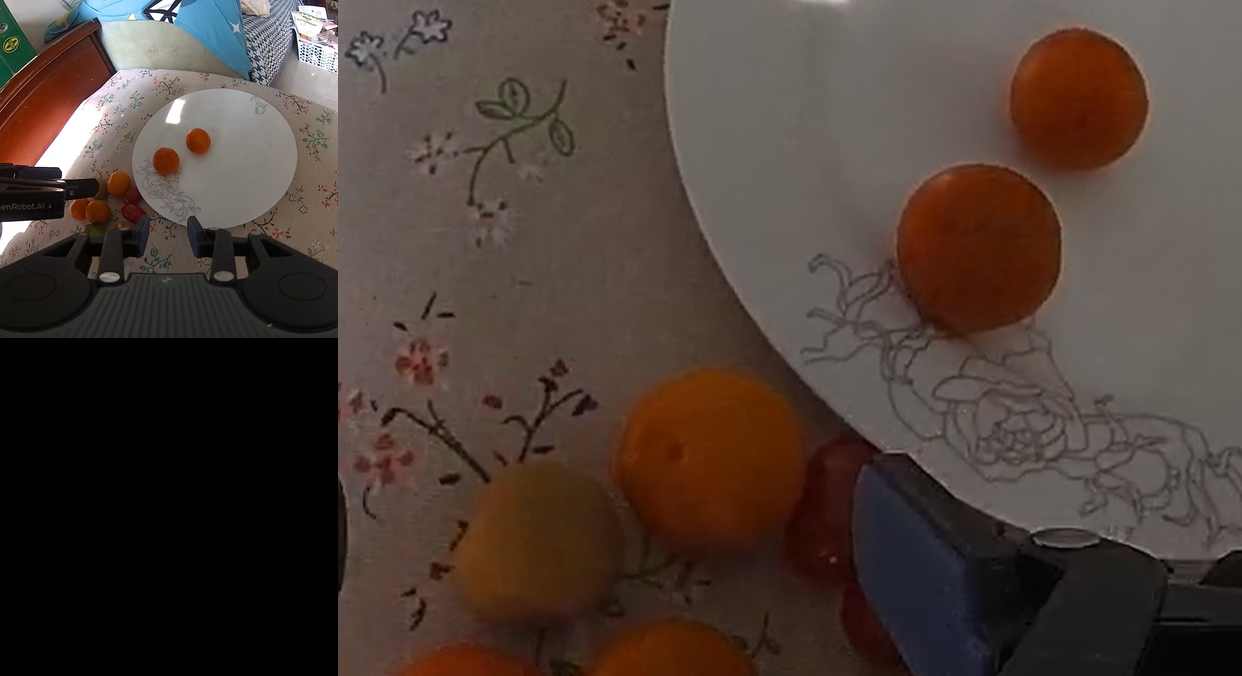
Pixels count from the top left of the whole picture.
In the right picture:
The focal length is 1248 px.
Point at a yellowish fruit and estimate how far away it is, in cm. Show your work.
Location: (541, 546)
Edges: (471, 518), (615, 582)
Size in pixels = √((615 - 471)² + (582 - 518)²) = 158 px
True size ≈ 2.6 cm
Distance = focal length · true size / size in pixels = 1248 · 2.6 / 158 = 20.5 cm
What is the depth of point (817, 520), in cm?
21.1
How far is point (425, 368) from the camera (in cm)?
23.2
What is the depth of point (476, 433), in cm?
22.7
